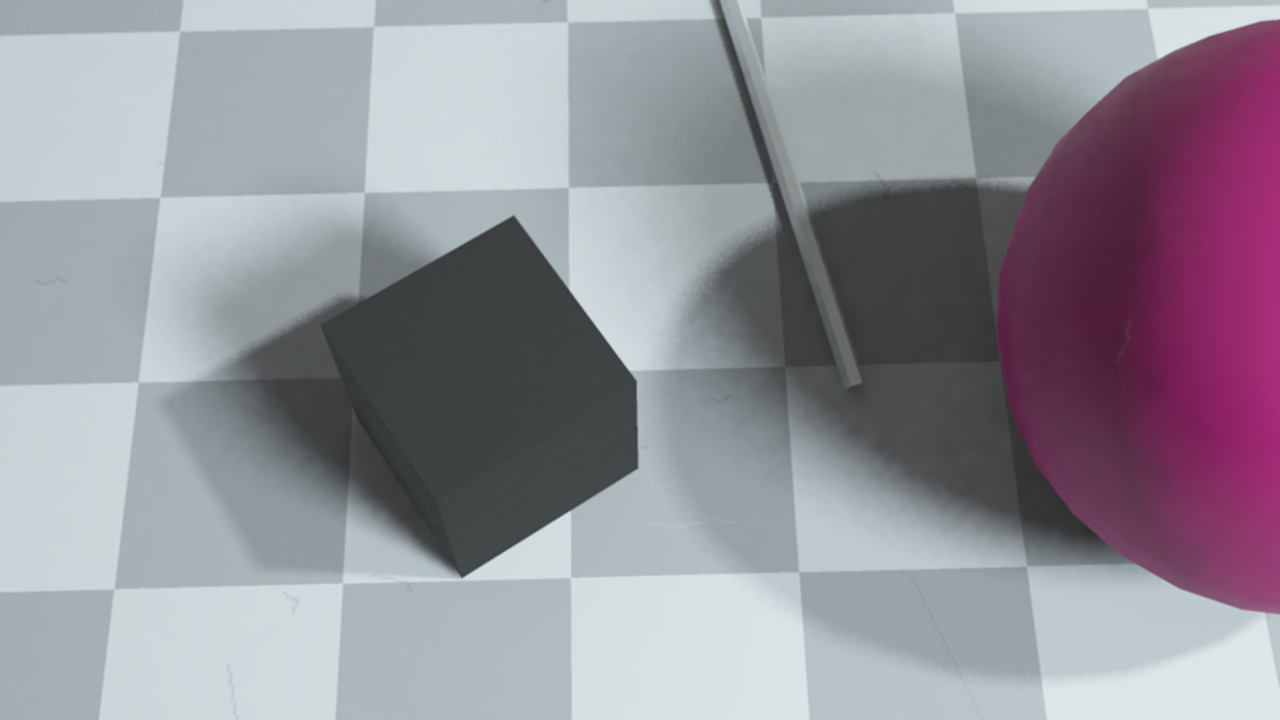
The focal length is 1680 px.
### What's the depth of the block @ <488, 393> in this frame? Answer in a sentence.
It's about 21.4 centimetres away.

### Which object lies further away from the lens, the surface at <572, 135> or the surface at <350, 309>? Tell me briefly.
Looks like the surface at <572, 135>.

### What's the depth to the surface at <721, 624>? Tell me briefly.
Estimated at 23.1 centimetres.

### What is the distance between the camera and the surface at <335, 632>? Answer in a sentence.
The surface at <335, 632> sits about 23.1 centimetres away.

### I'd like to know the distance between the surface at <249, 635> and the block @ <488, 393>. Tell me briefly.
About 5.1 centimetres apart.

